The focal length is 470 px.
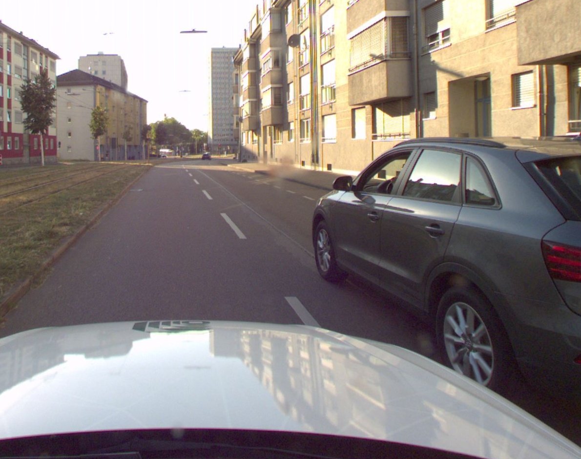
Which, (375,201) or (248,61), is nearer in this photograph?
(375,201)

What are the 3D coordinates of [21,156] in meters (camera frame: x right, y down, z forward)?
(-32.66, -8.03, 51.58)

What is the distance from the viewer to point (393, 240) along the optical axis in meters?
3.95

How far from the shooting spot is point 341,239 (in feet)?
16.8

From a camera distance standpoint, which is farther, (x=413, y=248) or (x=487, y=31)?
(x=487, y=31)

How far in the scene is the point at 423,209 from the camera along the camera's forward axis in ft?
12.1

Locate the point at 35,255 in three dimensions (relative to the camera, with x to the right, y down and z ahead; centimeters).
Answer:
(-331, 40, 574)

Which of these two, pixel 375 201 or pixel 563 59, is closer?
pixel 375 201

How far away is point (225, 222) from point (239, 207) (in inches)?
99.1

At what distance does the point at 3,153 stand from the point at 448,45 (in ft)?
159

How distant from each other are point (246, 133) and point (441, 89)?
38391mm

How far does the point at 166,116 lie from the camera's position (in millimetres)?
53133

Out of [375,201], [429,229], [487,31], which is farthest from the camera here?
[487,31]

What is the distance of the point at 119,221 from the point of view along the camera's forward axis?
31.2 feet

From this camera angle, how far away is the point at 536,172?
2.96 m

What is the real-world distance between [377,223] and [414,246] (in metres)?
0.55

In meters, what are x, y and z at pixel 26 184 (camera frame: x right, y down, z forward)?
(-11.09, -1.63, 18.09)

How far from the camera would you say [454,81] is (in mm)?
14850

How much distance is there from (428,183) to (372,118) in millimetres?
17363

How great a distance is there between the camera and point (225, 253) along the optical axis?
6945mm

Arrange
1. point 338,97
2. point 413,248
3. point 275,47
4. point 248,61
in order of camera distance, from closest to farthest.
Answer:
point 413,248 < point 338,97 < point 275,47 < point 248,61

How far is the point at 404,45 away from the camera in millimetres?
16885

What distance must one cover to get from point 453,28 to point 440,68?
1.24 m
